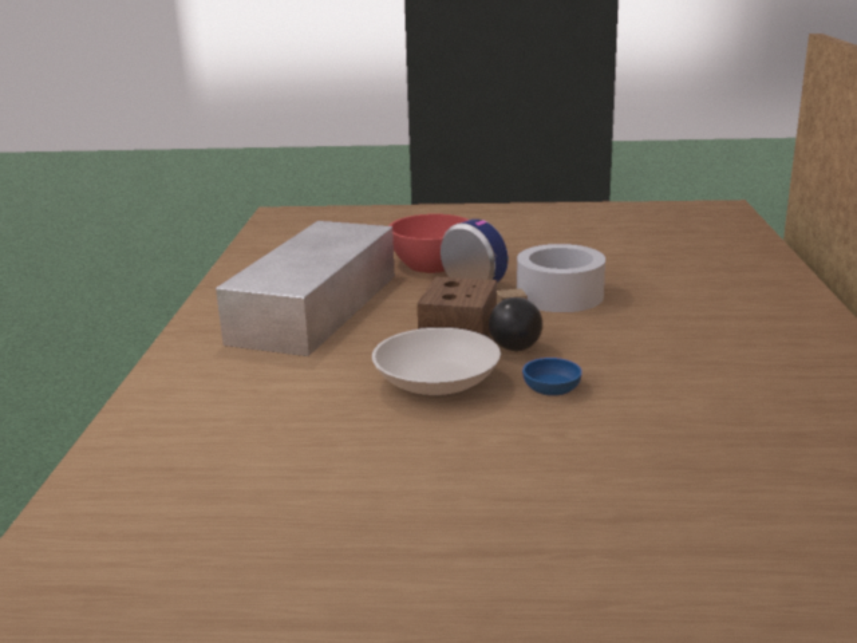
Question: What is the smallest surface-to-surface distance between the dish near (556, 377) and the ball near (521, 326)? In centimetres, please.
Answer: 3.6

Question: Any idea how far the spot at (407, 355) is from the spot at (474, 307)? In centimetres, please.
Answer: 8.8

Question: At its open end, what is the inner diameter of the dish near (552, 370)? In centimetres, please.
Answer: 5.2

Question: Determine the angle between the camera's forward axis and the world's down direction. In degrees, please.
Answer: 67

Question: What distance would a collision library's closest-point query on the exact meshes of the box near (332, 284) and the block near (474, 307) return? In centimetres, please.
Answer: 9.2

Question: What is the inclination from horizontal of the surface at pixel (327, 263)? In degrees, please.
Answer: 0

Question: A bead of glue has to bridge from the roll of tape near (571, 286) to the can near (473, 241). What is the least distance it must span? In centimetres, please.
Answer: 1.1

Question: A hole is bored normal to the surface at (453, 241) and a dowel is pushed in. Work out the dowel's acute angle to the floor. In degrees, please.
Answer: 0

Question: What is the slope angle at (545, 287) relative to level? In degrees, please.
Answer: 90

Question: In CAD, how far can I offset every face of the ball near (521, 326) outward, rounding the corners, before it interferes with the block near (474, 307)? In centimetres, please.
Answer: 0.6

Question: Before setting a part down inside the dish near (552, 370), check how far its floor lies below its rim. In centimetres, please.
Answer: 1.4

